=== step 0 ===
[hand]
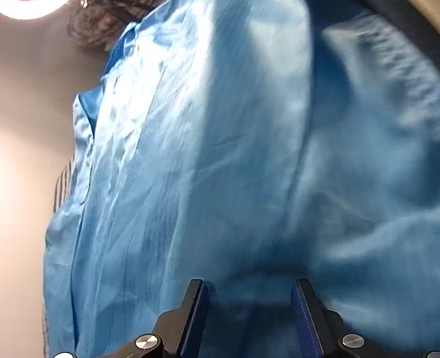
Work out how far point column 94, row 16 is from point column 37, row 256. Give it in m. 0.943
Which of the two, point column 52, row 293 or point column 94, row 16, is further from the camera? point column 94, row 16
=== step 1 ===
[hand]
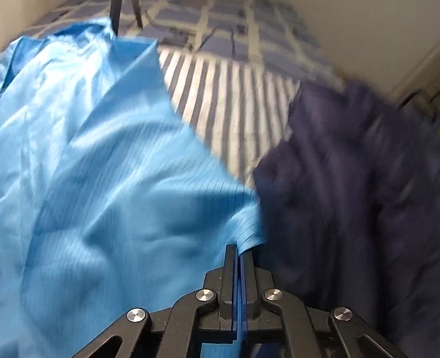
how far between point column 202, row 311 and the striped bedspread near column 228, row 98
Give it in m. 0.327
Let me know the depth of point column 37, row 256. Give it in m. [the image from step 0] 0.565
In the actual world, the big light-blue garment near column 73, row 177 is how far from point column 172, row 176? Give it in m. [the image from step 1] 0.107
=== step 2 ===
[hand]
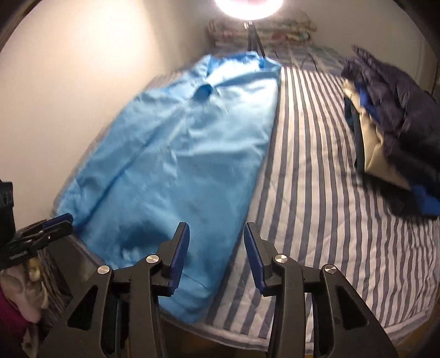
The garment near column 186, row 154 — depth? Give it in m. 0.286
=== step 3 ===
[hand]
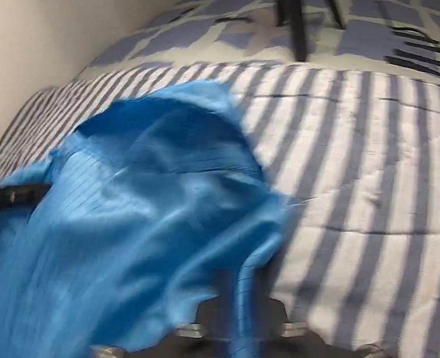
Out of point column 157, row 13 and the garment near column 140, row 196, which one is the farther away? point column 157, row 13
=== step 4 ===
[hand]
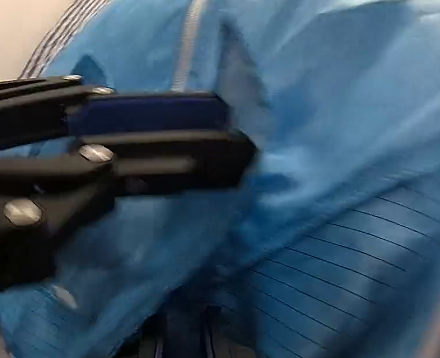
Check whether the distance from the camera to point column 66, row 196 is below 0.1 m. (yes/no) yes
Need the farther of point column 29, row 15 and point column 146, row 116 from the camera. point column 29, row 15
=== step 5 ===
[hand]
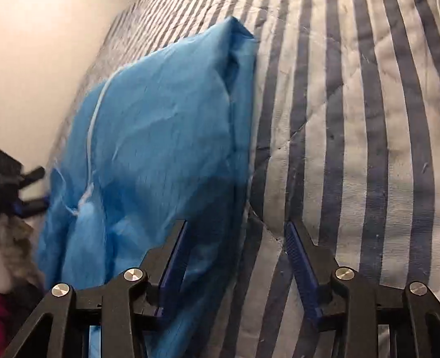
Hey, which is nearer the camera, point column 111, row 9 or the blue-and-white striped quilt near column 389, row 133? blue-and-white striped quilt near column 389, row 133
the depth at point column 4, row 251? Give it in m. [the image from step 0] 0.509
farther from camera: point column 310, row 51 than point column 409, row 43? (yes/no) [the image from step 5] yes
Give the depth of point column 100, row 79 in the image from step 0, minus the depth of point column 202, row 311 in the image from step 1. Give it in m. 1.021
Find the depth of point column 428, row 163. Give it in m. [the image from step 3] 0.125
